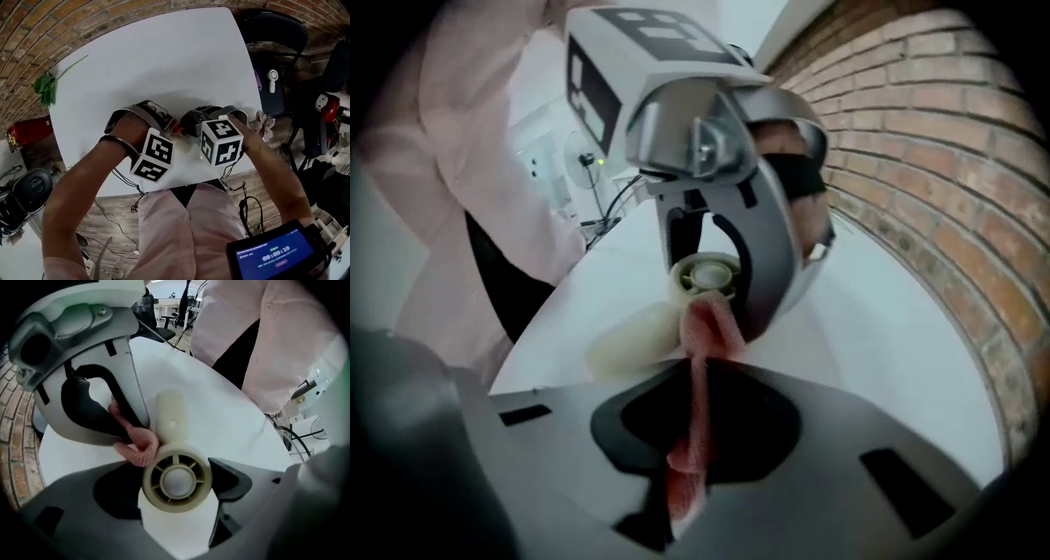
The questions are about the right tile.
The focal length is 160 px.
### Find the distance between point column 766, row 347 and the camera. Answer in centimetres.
around 12.7cm

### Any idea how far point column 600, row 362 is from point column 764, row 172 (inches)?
around 6.6in

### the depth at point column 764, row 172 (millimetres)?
around 62mm

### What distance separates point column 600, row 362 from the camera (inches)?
around 4.5in

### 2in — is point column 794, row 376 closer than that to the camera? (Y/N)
N

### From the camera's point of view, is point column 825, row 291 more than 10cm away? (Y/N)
Y

